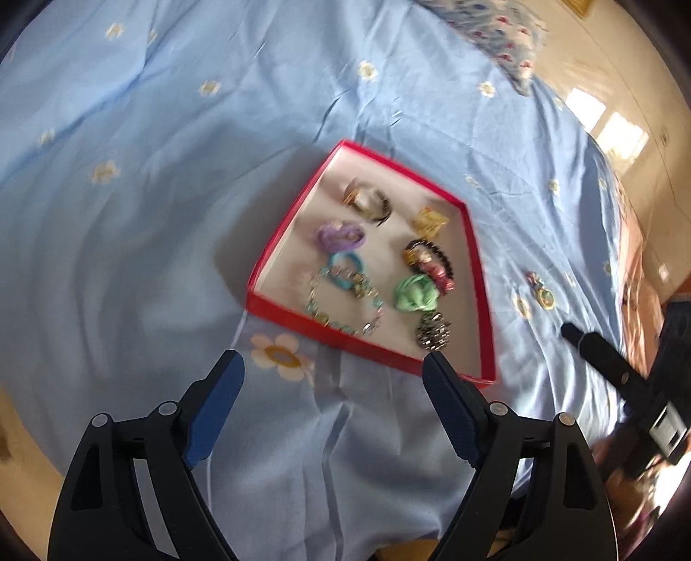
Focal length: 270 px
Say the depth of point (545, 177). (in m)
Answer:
0.519
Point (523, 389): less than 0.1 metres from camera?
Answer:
No
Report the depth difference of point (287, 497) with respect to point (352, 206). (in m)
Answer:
-0.174
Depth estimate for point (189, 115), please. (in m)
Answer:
0.332
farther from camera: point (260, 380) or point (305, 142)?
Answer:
point (305, 142)
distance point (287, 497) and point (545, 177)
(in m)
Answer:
0.844
